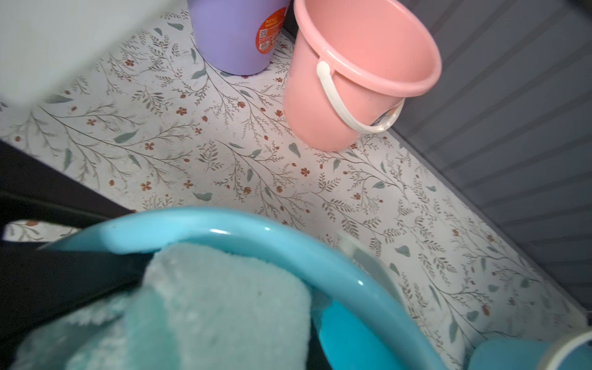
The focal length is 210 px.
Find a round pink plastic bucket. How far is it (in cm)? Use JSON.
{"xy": [362, 50], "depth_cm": 38.1}
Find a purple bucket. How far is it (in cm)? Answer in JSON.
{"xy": [237, 27], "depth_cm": 33.6}
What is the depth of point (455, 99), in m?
0.417
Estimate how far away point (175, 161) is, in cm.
32.2
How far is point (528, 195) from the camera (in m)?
0.417
